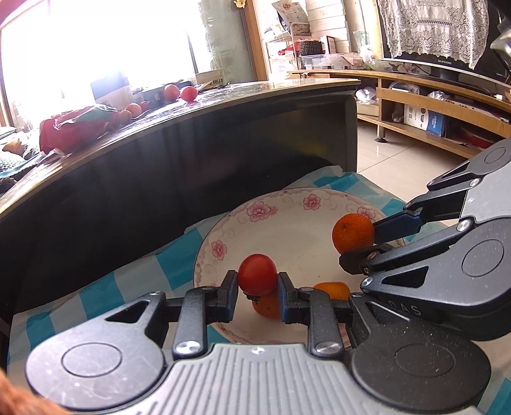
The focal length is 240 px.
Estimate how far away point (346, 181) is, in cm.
28.9
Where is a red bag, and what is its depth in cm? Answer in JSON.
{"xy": [68, 132], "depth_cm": 19.0}
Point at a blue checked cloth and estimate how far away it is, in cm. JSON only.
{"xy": [165, 270], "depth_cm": 22.7}
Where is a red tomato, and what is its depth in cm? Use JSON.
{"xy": [258, 270], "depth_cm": 13.7}
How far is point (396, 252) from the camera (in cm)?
10.4
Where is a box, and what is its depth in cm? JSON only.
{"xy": [423, 118], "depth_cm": 84.5}
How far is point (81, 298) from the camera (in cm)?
20.2
